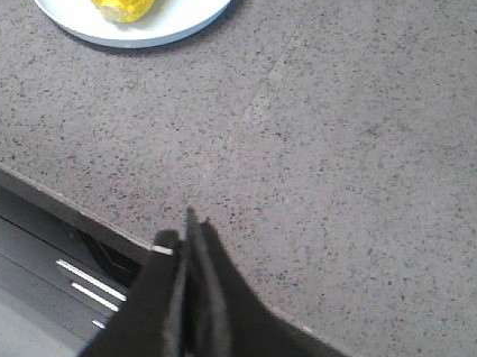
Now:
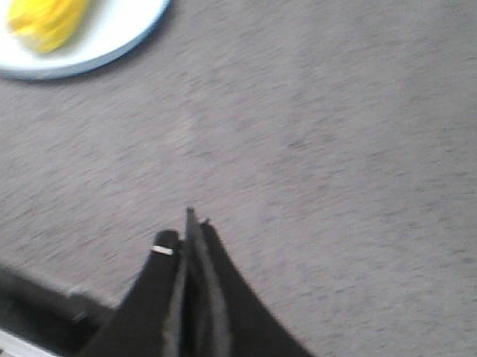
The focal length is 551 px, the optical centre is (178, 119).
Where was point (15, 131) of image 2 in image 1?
[99, 99]
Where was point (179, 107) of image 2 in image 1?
[255, 85]
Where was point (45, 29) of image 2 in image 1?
[126, 3]
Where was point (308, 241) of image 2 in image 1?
[378, 227]
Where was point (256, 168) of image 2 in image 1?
[330, 152]
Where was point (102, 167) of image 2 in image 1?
[181, 140]
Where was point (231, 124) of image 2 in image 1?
[307, 106]
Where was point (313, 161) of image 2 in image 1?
[387, 149]
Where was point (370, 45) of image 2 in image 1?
[452, 34]
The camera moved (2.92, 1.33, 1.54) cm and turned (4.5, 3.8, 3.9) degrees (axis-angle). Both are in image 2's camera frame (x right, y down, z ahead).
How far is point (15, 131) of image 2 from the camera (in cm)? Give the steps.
Same point in image 1: (99, 99)
Lens distortion: small
Corrected for the turn = (99, 99) rotated by (-4.5, -3.8, -3.9) degrees = (62, 149)
Disparity in x = 62 - 15 = 47 px
Pixels from centre = 62 - 178 = -116 px
Depth = (focal length * move right - pixels from centre * move ahead) / disparity = (551 * 2.92 - (-116) * 1.54) / 47 = (1608.92 - (-178.64)) / 47 = 1787.56 / 47 = 38.0 cm
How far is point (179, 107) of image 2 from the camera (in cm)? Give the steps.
Same point in image 1: (255, 85)
Lens distortion: small
Corrected for the turn = (255, 85) rotated by (-4.5, -3.8, -3.9) degrees = (217, 125)
Disparity in x = 217 - 179 = 38 px
Pixels from centre = 217 - 178 = 39 px
Depth = (focal length * move right - pixels from centre * move ahead) / disparity = (551 * 2.92 - 39 * 1.54) / 38 = (1608.92 - 60.06) / 38 = 1548.86 / 38 = 40.8 cm
